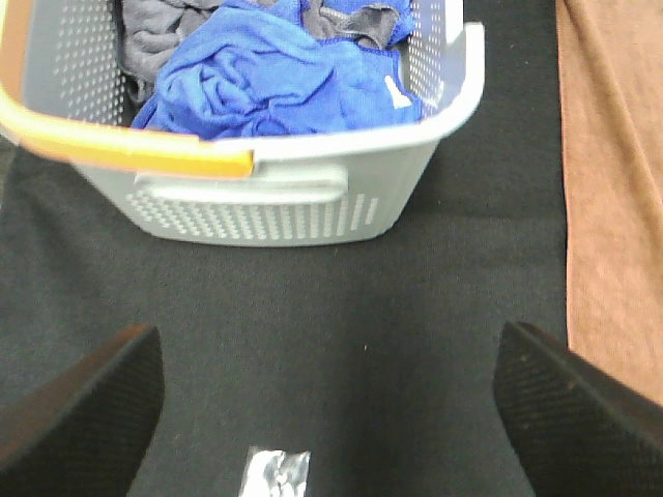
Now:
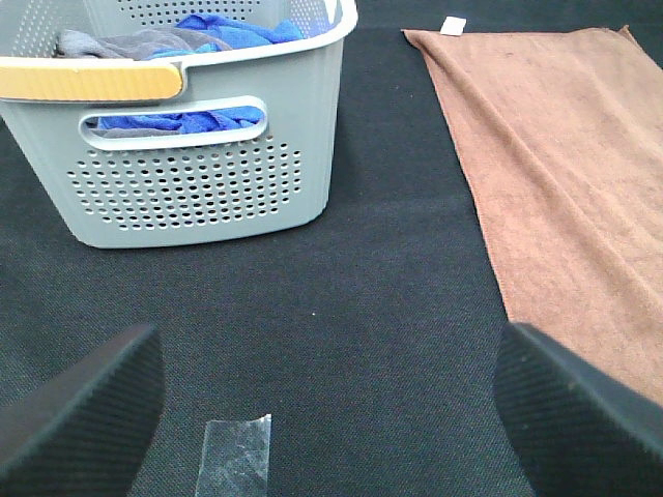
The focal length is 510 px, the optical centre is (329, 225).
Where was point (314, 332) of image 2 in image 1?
[362, 370]
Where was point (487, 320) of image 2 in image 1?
hidden
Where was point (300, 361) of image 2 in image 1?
[344, 400]
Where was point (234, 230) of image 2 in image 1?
[296, 242]
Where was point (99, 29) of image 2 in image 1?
out of view
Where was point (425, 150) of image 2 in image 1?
[525, 150]
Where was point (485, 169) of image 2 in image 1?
[591, 189]
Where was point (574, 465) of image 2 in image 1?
on the gripper
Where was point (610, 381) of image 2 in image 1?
on the gripper
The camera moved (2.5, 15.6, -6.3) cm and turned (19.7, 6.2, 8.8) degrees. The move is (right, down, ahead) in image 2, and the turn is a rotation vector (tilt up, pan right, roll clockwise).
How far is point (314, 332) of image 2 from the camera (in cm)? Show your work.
In image 1: (362, 370)
Lens distortion: small
With the camera's turn undone = (362, 370) rotated by (-19.7, -6.2, -8.8) degrees = (348, 584)
Shift in y = 584 - 332 = 252 px
Pixels from centre = 584 - 225 = 359 px
Depth = (focal length * move down - pixels from centre * move ahead) / shift = (510 * 15.6 - 359 * (-6.3)) / 252 = (7956 - (-2261.7)) / 252 = 10217.7 / 252 = 40.5 cm
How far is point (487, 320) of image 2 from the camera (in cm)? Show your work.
In image 1: hidden, so can't triangulate
Depth: about 41.6 cm
